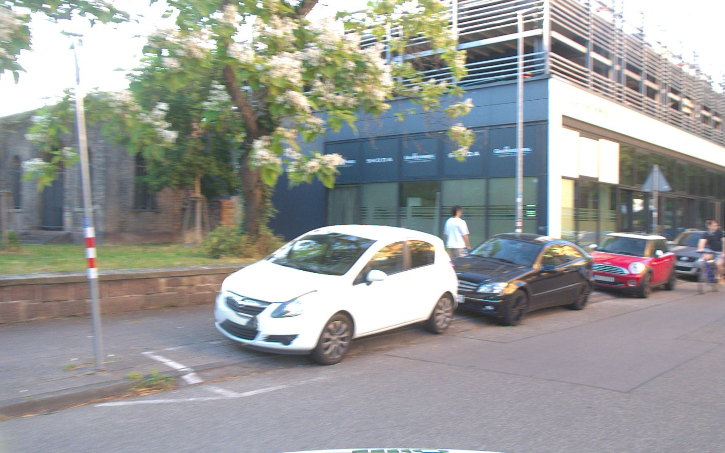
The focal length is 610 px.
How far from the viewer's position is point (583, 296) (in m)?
12.5

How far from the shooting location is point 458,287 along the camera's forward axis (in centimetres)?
957

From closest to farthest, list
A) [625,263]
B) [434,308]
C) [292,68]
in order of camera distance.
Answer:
[292,68] → [434,308] → [625,263]

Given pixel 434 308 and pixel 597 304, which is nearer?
pixel 434 308

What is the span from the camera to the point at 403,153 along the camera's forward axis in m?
21.7

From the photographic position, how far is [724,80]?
33.9m

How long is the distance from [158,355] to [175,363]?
1.26 feet

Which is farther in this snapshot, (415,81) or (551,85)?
(551,85)

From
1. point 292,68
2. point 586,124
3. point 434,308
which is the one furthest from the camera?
point 586,124

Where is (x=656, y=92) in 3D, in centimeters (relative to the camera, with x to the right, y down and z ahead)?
(1260, -542, 2664)

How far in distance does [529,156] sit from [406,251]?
11.6 m

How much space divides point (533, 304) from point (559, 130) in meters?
9.28

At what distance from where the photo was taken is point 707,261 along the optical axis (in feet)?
52.5

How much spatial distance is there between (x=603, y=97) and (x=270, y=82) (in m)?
17.7

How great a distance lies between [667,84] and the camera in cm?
3115

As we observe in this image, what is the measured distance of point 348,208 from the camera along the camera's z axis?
94.7ft

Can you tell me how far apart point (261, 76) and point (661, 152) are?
24172 mm

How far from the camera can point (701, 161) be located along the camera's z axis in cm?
3060

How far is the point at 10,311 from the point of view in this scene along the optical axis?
8139 millimetres

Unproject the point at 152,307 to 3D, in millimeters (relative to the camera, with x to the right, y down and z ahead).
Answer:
(-3401, 1274, 9613)

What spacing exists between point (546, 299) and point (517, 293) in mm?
1519

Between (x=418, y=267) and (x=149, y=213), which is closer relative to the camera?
(x=418, y=267)

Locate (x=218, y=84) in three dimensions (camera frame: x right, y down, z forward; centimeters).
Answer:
(-201, -178, 821)
